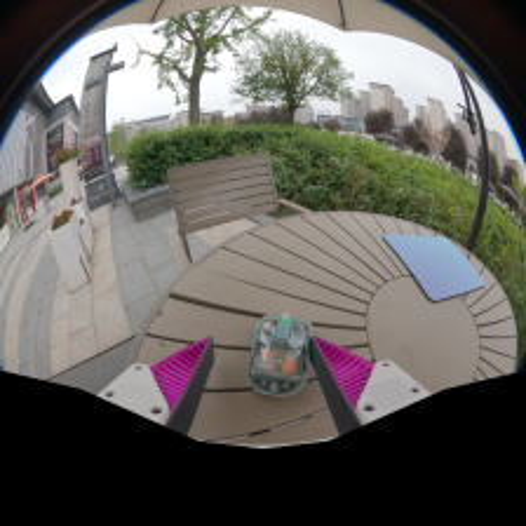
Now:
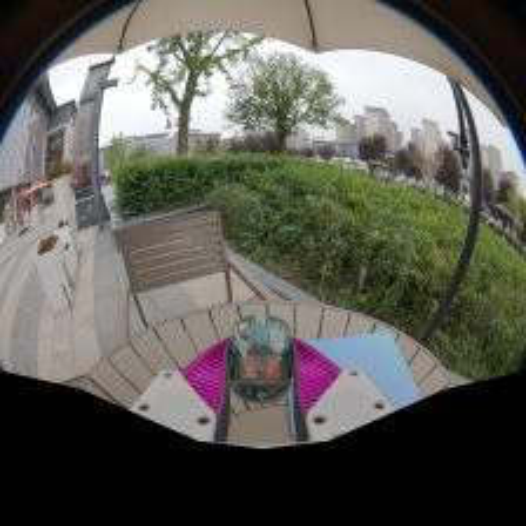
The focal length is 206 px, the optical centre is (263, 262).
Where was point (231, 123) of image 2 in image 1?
[240, 97]
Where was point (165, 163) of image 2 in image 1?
[181, 133]
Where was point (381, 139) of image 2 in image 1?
[388, 114]
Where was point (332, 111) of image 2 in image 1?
[341, 85]
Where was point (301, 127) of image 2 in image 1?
[309, 101]
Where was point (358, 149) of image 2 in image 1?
[364, 123]
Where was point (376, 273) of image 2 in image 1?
hidden
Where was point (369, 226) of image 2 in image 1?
[392, 185]
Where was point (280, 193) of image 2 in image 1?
[301, 157]
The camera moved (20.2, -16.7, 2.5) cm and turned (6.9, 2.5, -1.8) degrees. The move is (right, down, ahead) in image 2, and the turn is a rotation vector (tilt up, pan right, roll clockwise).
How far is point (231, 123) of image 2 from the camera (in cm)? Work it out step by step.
Same point in image 1: (240, 97)
Lens distortion: too large to triangulate
Depth ≈ 466.2 cm
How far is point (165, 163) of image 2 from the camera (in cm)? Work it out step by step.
Same point in image 1: (181, 133)
Lens distortion: too large to triangulate
Depth ≈ 257.9 cm
